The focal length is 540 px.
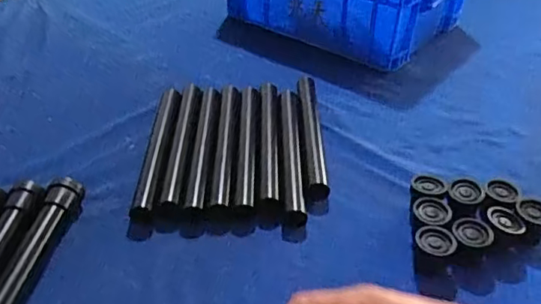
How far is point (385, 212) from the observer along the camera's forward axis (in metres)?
0.555

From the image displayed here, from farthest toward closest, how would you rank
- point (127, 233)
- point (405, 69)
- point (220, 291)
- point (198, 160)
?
point (405, 69) → point (198, 160) → point (127, 233) → point (220, 291)

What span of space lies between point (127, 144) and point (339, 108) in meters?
0.269

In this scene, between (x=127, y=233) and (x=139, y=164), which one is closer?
(x=127, y=233)

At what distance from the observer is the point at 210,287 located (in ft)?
1.529

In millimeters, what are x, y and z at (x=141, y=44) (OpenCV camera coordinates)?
(-191, -160, 798)

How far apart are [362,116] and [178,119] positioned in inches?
9.12

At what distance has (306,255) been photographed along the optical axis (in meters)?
0.509

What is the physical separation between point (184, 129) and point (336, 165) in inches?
6.96

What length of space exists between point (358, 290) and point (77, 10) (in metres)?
0.744

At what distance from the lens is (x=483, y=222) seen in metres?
0.497

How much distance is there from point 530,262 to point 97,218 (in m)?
0.420

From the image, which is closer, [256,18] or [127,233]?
[127,233]

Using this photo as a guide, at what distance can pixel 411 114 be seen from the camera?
69.2 centimetres

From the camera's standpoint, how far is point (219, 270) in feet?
1.582

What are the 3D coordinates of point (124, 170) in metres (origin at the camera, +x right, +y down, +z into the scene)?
(-0.160, 0.020, 0.586)

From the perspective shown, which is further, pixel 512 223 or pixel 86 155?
pixel 86 155

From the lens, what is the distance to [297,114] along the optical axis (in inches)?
25.53

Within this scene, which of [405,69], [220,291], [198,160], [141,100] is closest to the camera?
[220,291]

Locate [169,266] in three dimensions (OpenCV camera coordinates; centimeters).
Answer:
(-9.1, 10.4, 48.6)

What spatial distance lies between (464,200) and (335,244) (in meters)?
0.133

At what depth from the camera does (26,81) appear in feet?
2.419

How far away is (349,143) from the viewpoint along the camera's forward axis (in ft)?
2.074
